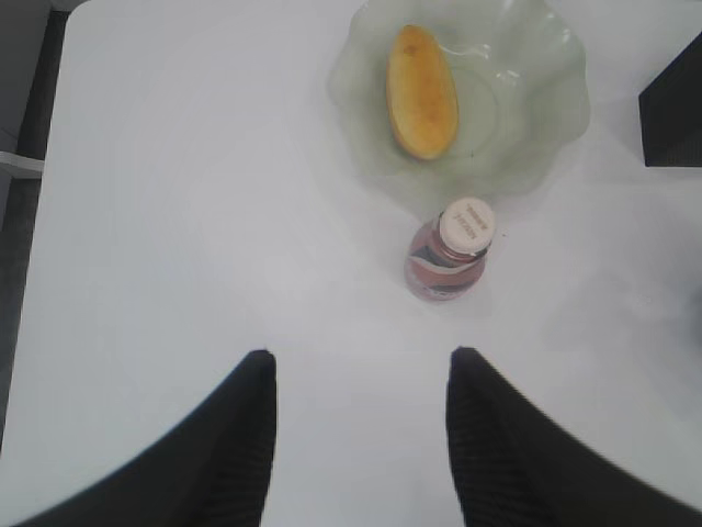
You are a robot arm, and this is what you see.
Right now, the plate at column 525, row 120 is 43.1 centimetres from the gripper tips.
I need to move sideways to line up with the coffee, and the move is 5.7 centimetres right.
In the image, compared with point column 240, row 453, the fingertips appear higher.
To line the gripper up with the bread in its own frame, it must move 2.9 centimetres up.
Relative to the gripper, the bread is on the right.
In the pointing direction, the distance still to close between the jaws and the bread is 35.9 centimetres.
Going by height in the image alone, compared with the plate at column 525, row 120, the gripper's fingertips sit lower.
